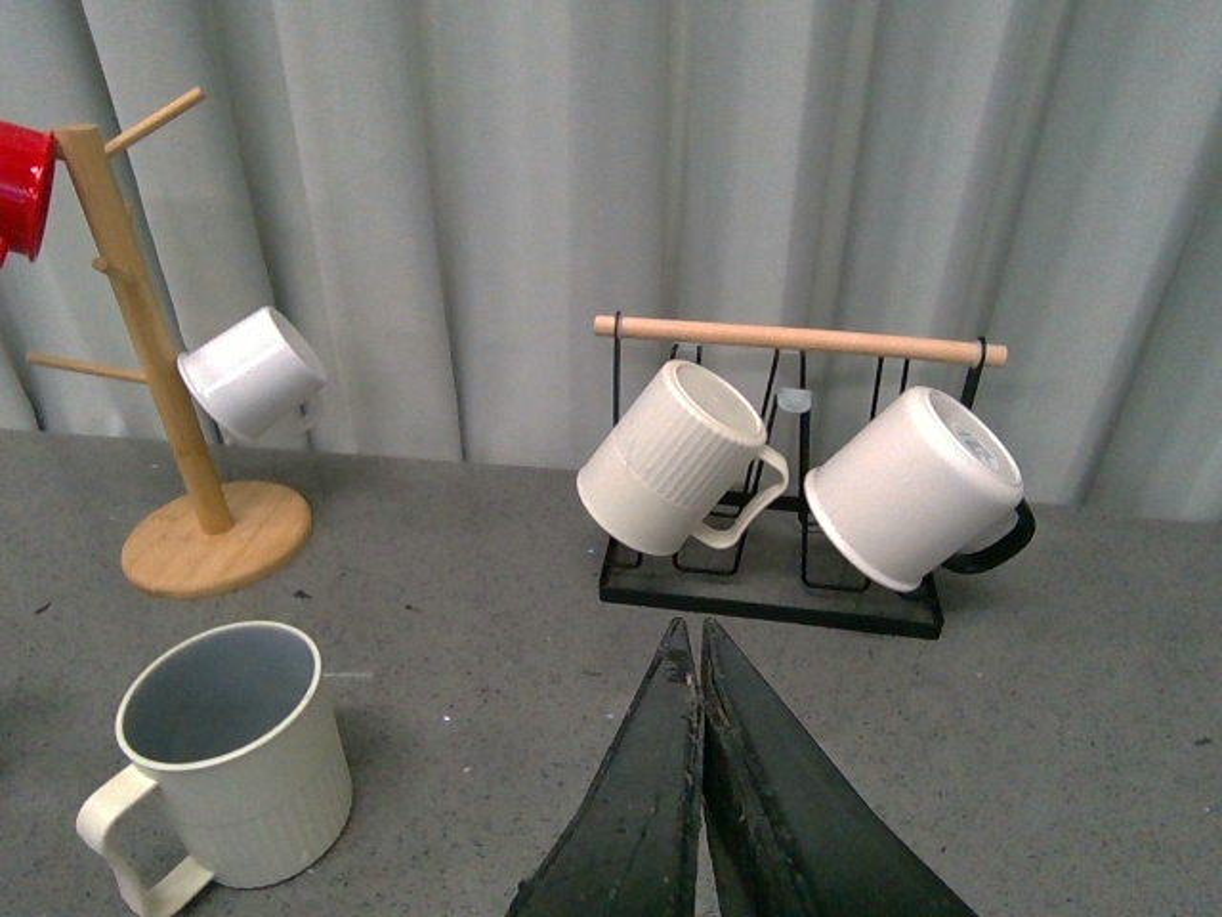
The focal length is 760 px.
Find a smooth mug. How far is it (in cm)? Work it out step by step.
Pixel: (919, 495)
Endpoints: (853, 562), (999, 439)
Size in the image = sqrt((999 - 853)^2 + (562 - 439)^2) = 191 px
Actual size ≈ 11.1 cm
Distance from the camera = focal length * actual size / size in the image = 760 * 11.1 / 191 = 44.2 cm
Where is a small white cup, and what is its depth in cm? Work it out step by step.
Pixel: (256, 373)
Endpoints: (225, 330), (283, 417)
Size in the image = sqrt((283 - 225)^2 + (417 - 330)^2) = 105 px
Actual size ≈ 6.7 cm
Distance from the camera = focal length * actual size / size in the image = 760 * 6.7 / 105 = 48.5 cm
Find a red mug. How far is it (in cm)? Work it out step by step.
Pixel: (27, 151)
Endpoints: (27, 128), (27, 256)
Size in the image = 256 - 128 = 128 px
Actual size ≈ 6.6 cm
Distance from the camera = focal length * actual size / size in the image = 760 * 6.6 / 128 = 39.2 cm
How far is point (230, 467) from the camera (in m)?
0.664
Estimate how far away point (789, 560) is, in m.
0.552
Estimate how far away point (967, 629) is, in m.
0.498
